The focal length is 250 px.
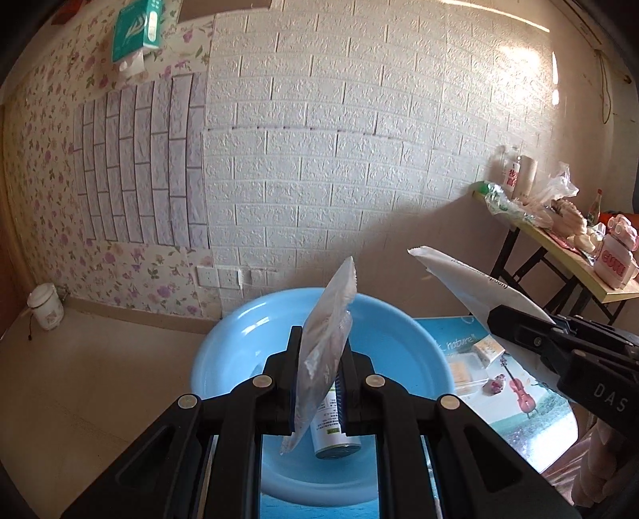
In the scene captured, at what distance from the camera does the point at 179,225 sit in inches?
28.93

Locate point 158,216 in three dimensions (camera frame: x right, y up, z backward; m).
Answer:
(-0.560, 0.189, -0.711)

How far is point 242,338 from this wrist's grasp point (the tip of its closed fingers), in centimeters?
16.5

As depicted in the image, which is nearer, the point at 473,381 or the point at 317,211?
the point at 473,381

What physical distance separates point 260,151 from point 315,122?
0.175 metres

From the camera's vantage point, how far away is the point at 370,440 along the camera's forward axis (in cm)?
23.0

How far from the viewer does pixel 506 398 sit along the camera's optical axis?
0.266m

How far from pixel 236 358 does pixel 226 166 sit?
594mm

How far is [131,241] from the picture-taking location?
2.467ft

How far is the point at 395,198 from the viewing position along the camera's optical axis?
0.723m

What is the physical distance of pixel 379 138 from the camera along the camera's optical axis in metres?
0.618

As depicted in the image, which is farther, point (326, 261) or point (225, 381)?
point (326, 261)

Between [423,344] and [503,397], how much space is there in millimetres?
209

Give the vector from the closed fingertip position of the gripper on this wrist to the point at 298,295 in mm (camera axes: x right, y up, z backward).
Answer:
(-25, 4, -179)

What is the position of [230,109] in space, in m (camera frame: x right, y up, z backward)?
(-0.250, 0.454, -0.551)

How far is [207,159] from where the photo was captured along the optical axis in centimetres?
62.6

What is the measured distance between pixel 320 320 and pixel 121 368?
1.203 m

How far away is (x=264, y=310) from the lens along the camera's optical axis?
28.9cm

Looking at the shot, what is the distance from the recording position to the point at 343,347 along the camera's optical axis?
0.321 ft

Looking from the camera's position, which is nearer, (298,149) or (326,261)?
(298,149)

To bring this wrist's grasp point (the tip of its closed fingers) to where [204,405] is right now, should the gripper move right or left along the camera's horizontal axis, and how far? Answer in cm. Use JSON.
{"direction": "left", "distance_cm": 3.9}

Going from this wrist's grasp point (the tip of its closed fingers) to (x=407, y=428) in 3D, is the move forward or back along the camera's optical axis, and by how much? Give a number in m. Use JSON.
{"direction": "back", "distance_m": 0.076}

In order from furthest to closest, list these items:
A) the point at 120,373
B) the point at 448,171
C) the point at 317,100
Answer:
the point at 120,373, the point at 448,171, the point at 317,100

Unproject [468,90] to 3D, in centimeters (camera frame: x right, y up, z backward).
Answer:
(47.4, 57.3, -50.6)

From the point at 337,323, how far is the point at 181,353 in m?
1.094

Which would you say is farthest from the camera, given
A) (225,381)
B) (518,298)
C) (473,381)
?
(473,381)

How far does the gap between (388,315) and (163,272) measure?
34.98 inches
